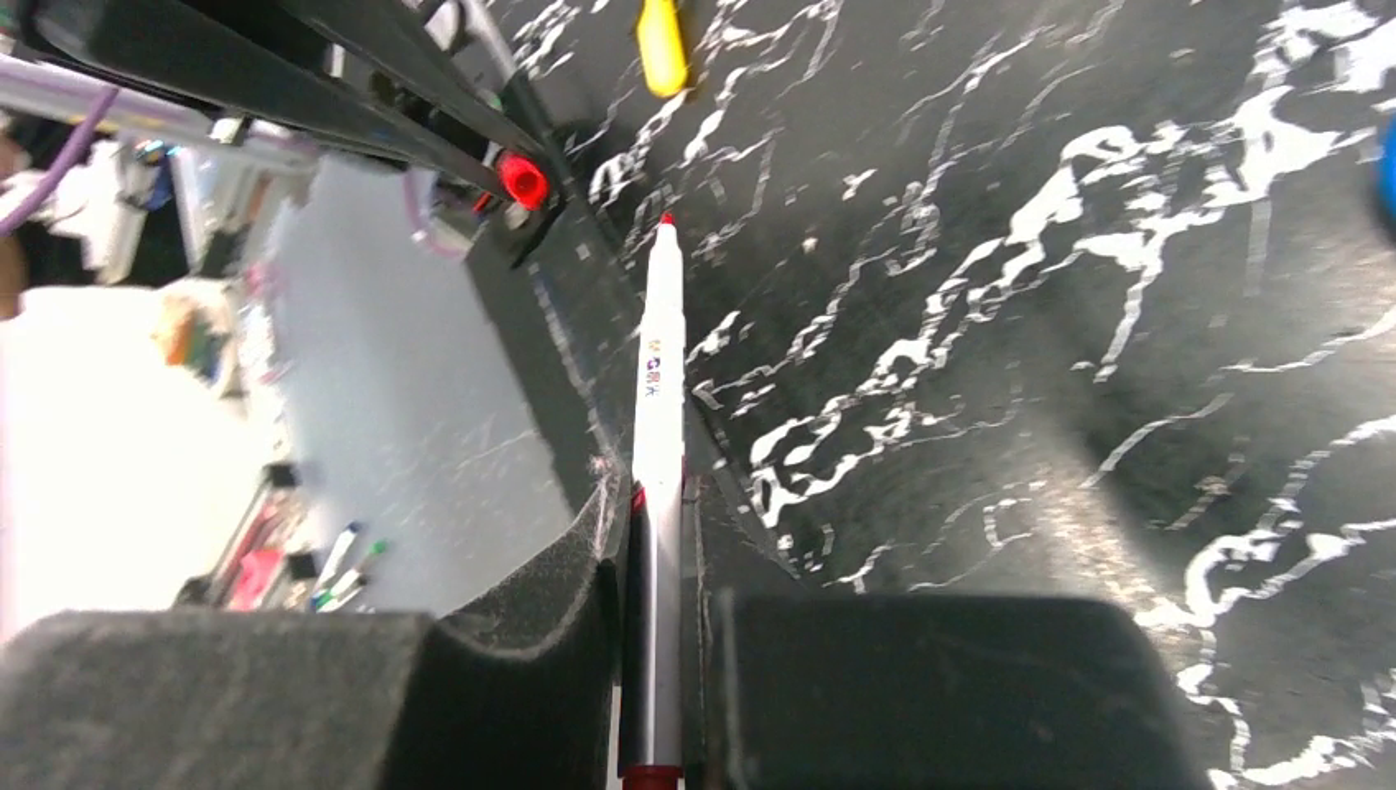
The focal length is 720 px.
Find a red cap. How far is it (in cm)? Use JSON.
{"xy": [525, 181], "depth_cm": 22.9}
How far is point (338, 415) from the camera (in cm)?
69.1
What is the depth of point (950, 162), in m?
0.293
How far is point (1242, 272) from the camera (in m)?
0.228
